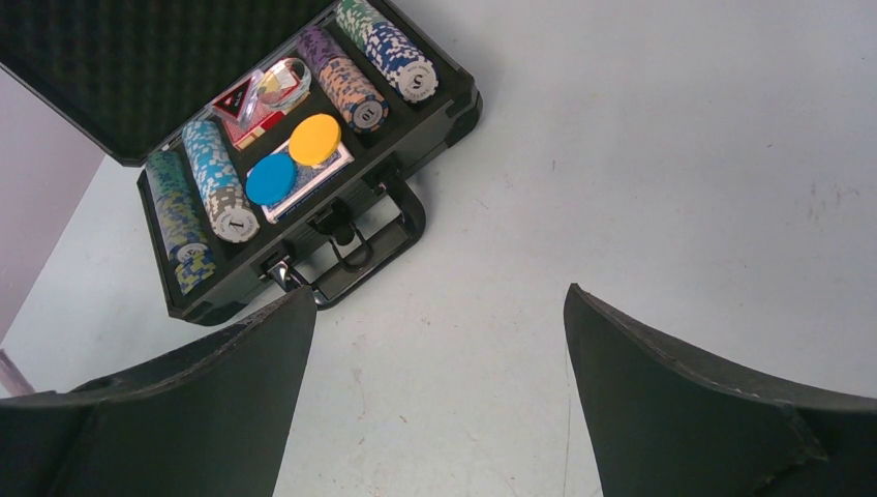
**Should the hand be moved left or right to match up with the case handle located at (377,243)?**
left

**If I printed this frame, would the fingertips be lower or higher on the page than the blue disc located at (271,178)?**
lower

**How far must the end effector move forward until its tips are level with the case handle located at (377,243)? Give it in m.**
0.16 meters

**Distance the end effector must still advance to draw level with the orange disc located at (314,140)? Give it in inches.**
9 inches

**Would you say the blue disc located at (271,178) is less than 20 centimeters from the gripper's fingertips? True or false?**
false

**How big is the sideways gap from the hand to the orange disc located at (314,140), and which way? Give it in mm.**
left 109 millimeters

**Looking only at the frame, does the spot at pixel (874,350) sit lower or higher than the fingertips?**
lower

